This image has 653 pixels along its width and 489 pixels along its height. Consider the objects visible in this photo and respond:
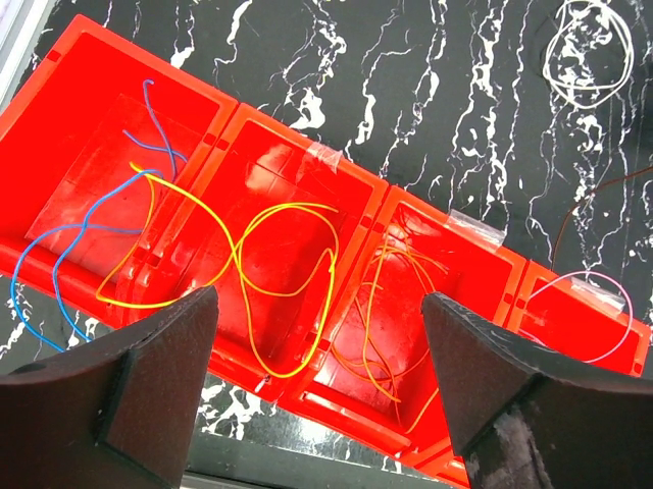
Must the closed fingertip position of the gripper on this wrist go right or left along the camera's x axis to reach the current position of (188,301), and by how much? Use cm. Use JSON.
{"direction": "left", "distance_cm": 4.1}

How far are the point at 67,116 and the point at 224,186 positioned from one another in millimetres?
123

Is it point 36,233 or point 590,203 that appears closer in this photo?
point 36,233

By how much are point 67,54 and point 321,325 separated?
0.800ft

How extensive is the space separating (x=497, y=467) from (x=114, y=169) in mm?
340

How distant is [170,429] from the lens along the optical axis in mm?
102

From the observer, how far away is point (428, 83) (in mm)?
397

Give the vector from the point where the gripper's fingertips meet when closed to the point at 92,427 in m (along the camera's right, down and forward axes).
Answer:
(-0.037, 0.011, -0.084)

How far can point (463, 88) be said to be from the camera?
40.3cm

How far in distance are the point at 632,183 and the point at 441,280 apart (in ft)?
0.838

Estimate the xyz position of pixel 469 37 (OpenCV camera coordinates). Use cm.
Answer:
(14.9, -22.2, 41.4)

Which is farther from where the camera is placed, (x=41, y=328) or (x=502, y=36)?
(x=502, y=36)

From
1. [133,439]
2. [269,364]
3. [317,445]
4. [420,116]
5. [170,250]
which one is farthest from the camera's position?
[420,116]

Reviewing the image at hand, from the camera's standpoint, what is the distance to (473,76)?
40.8 cm

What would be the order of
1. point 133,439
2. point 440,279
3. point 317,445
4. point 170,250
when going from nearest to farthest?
point 133,439 < point 170,250 < point 317,445 < point 440,279

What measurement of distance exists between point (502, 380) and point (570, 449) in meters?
0.023

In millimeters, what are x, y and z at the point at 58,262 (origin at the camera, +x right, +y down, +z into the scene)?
(-179, 9, 262)

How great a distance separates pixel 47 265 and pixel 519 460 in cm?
30.2

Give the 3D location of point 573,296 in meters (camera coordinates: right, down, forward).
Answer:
(0.187, 0.037, 0.299)

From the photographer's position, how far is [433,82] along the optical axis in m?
0.398

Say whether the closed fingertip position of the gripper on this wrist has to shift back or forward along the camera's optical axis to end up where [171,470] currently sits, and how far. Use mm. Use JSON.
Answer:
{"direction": "back", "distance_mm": 46}

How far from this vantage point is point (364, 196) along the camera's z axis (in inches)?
11.66

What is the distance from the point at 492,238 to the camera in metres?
0.288

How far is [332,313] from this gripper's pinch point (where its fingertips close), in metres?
0.117

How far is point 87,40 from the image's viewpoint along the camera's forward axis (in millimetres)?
266

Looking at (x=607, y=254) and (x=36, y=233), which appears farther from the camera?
(x=607, y=254)

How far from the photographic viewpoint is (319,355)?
0.847 ft
